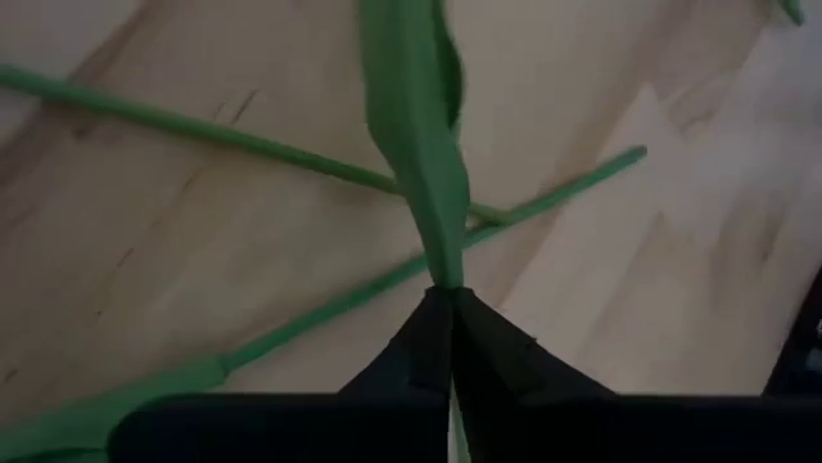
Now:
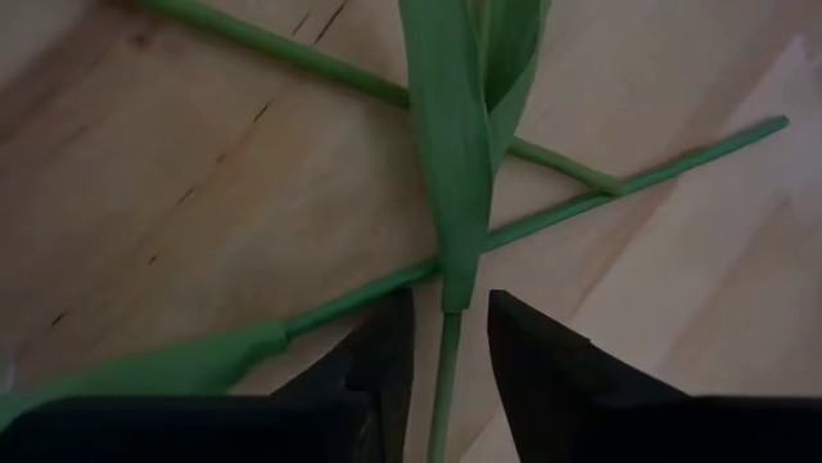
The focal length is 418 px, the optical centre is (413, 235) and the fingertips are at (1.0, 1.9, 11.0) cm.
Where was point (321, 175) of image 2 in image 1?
[248, 230]
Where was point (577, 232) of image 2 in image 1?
[478, 256]
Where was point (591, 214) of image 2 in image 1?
[489, 240]
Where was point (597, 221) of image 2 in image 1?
[496, 246]
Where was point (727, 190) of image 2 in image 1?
[608, 209]
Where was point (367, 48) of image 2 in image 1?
[283, 125]
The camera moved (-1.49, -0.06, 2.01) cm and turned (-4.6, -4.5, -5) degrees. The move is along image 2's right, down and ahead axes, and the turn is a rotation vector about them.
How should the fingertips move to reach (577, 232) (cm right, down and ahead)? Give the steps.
Same point in image 1: (478, 256)
Lens distortion: small
With the camera's turn undone = (478, 256) rotated by (4.6, 4.5, 5) degrees = (511, 230)
Parallax in x = 511 − 577 = -66 px
Pixels from centre = 511 − 413 = 98 px
Depth = (focal length × move right − pixels from centre × move ahead) / parallax = (418 × (-1.49) − 98 × 2.01) / (-66) = (-622.82 − 196.98) / (-66) = -819.8 / (-66) = 12.4 cm
Right of the camera = (x − centre x) × depth / focal length = (577 − 413) × 12.4 / 418 = 4.9 cm
Down from the camera = (y − centre y) × depth / focal length = (232 − 235) × 12.4 / 418 = -0.1 cm
Offset = (right, down, depth) − fingertips = (4.9, -0.1, 12.4) − (1.0, 1.9, 11.0) = (3.9, -2.0, 1.4) cm
Is that point where the fingertips would close? no
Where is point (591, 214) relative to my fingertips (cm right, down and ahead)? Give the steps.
Same point in image 1: (489, 240)
Lens distortion: small
With the camera's turn undone = (489, 240) rotated by (4.6, 4.5, 5) degrees = (524, 214)
Parallax in x = 524 − 591 = -67 px
Pixels from centre = 524 − 413 = 111 px
Depth = (focal length × move right − pixels from centre × move ahead) / parallax = (418 × (-1.49) − 111 × 2.01) / (-67) = (-622.82 − 223.11) / (-67) = -845.93 / (-67) = 12.6 cm
Right of the camera = (x − centre x) × depth / focal length = (591 − 413) × 12.6 / 418 = 5.4 cm
Down from the camera = (y − centre y) × depth / focal length = (214 − 235) × 12.6 / 418 = -0.6 cm
Offset = (right, down, depth) − fingertips = (5.4, -0.6, 12.6) − (1.0, 1.9, 11.0) = (4.4, -2.5, 1.6) cm
Is that point where the fingertips would close? no
